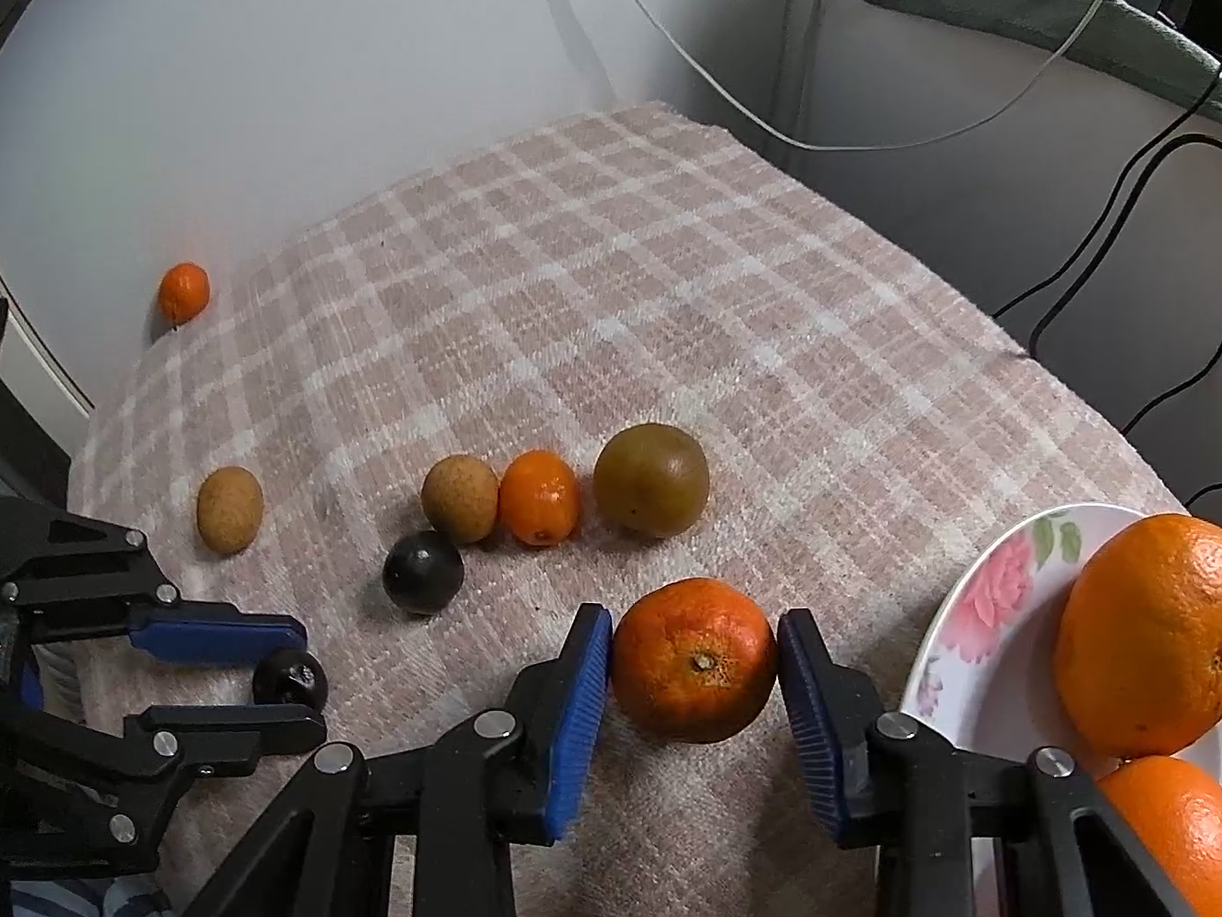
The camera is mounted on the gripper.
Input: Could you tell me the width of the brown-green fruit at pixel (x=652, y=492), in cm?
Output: Maybe 3.3 cm.
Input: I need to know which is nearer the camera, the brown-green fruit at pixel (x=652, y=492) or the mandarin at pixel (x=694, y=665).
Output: That would be the mandarin.
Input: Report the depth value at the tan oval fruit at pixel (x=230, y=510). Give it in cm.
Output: 13.3 cm or so.
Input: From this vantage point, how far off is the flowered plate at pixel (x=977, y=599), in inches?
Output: I'd estimate 5.0 in.
